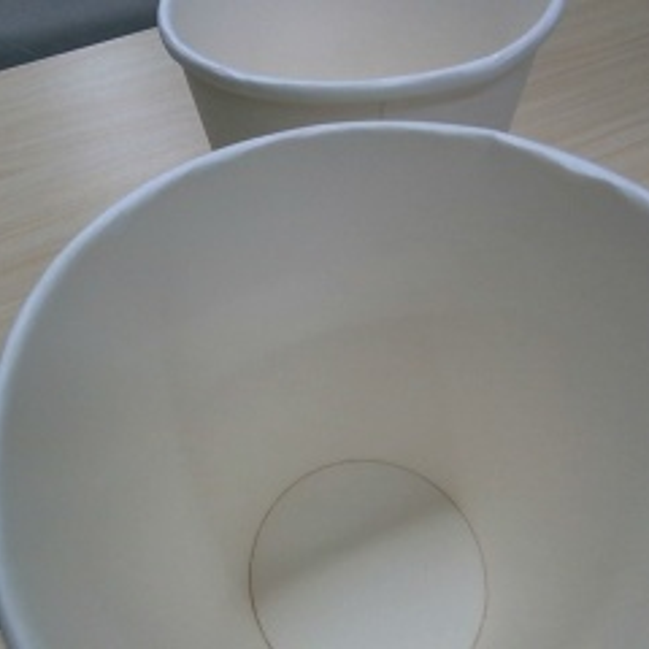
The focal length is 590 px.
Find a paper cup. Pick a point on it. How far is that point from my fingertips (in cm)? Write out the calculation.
Where the fingertips would meet: at (339, 363), depth ≈ 11.4 cm
Paper cup: at (296, 63), depth ≈ 17.1 cm
Forward = object depth − fingertip depth = 17.1 − 11.4 = 5.7 cm
Right of the fingertips ≈ -0.8 cm
Down from the fingertips ≈ -8.4 cm
Straight-line distance = √(forward² + right² + down²) = √(5.7² + (-0.8)² + (-8.4)²) = 10.2 cm
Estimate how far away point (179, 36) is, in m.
0.127
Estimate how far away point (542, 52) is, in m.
0.309
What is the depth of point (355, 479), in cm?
15.9
